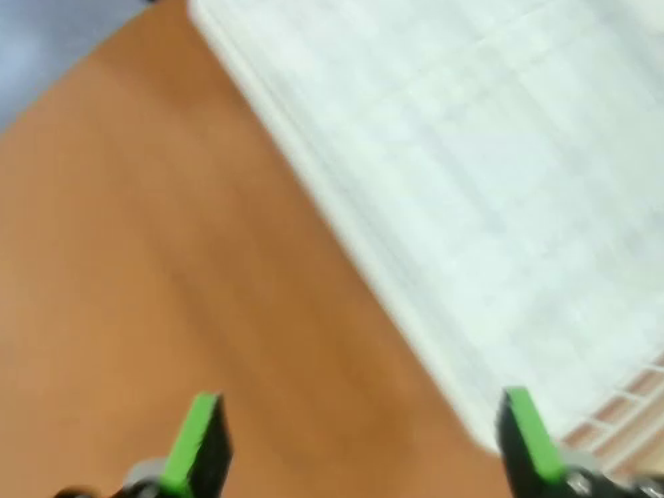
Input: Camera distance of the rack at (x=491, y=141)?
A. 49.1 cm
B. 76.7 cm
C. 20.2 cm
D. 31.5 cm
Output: D
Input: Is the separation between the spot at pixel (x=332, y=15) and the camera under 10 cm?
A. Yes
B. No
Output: B
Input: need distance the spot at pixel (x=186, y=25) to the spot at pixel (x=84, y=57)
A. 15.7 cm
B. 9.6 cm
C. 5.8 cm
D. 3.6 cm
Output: B
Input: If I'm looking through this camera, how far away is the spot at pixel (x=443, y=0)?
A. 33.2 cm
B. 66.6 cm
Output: A
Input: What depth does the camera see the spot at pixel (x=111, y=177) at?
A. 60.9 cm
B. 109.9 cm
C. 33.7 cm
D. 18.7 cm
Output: C
